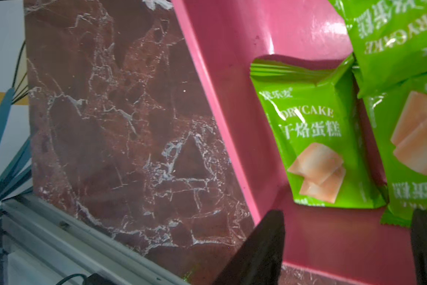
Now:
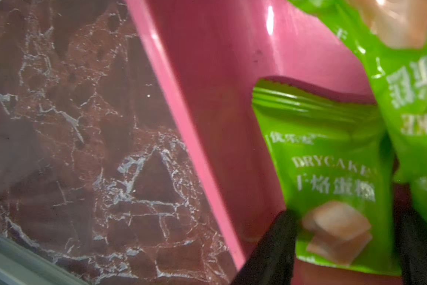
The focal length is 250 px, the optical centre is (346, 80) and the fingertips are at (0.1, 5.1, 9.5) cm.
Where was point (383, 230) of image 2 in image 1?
[353, 163]
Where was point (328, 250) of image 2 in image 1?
[316, 189]
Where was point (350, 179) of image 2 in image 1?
[322, 122]
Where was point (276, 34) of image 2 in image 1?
[269, 23]
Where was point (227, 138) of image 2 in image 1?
[236, 107]
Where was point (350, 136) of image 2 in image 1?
[315, 85]
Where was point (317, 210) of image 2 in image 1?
[303, 153]
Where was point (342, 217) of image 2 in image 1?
[320, 152]
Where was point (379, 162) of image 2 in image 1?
[339, 102]
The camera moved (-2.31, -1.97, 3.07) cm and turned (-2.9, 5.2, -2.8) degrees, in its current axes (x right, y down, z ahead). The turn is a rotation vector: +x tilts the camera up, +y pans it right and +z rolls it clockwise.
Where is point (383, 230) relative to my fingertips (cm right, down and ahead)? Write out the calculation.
In image 1: (353, 163)
Lens distortion: small
Corrected for the turn = (353, 163) rotated by (2.9, -5.2, 2.8) degrees = (327, 149)
Disparity in y = 149 − 230 = -81 px
Pixels from centre = 149 − 80 = 69 px
Depth = (focal length × move down − pixels from centre × move ahead) / disparity = (250 × (-1.97) − 69 × 3.07) / (-81) = (-492.5 − 211.83) / (-81) = -704.33 / (-81) = 8.7 cm
Right of the camera ≈ 1.3 cm
Down from the camera ≈ 4.9 cm
Offset = (right, down, depth) − fingertips = (1.3, 4.9, 8.7) − (0.1, 5.1, 9.5) = (1.2, -0.2, -0.8) cm
Is that point where the fingertips would close? yes
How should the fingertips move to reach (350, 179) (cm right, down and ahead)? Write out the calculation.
In image 1: (322, 122)
Lens distortion: small
Corrected for the turn = (322, 122) rotated by (2.9, -5.2, 2.8) degrees = (297, 108)
Disparity in y = 108 − 179 = -71 px
Pixels from centre = 108 − 80 = 28 px
Depth = (focal length × move down − pixels from centre × move ahead) / disparity = (250 × (-1.97) − 28 × 3.07) / (-71) = (-492.5 − 85.96) / (-71) = -578.46 / (-71) = 8.1 cm
Right of the camera ≈ 0.2 cm
Down from the camera ≈ 3.0 cm
Offset = (right, down, depth) − fingertips = (0.2, 3.0, 8.1) − (0.1, 5.1, 9.5) = (0.1, -2.1, -1.4) cm
Is that point where the fingertips would close? no
